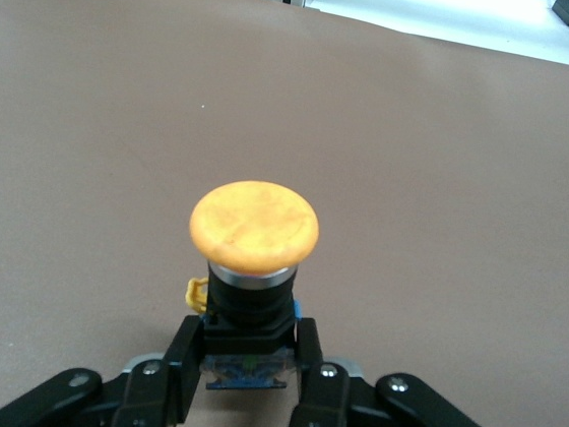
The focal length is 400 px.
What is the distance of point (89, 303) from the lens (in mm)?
188

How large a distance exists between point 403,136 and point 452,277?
147 mm

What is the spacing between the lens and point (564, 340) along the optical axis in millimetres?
210

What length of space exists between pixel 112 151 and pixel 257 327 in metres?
0.200

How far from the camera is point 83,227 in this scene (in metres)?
0.222

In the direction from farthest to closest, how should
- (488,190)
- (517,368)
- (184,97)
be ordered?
(184,97) → (488,190) → (517,368)

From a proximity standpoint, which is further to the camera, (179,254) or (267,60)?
(267,60)

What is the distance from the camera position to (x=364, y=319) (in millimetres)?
203

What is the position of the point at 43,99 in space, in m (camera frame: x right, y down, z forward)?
(-0.196, -0.093, 0.311)

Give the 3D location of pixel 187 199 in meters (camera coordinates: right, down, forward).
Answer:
(-0.062, -0.009, 0.249)

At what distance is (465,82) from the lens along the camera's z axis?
1.426 ft

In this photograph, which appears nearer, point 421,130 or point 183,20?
point 421,130

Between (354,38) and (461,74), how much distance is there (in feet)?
0.446

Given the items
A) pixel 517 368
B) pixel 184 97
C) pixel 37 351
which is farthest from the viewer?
pixel 184 97

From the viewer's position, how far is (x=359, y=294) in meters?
0.214

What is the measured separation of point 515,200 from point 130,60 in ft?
1.177

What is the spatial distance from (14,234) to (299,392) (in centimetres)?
18.5

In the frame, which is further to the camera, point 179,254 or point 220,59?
point 220,59

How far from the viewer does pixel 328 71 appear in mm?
412

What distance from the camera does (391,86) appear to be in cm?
40.4

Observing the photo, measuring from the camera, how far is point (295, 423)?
9.0cm

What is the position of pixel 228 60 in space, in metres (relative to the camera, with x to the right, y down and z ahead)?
(-0.058, -0.157, 0.403)

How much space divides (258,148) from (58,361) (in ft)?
0.623
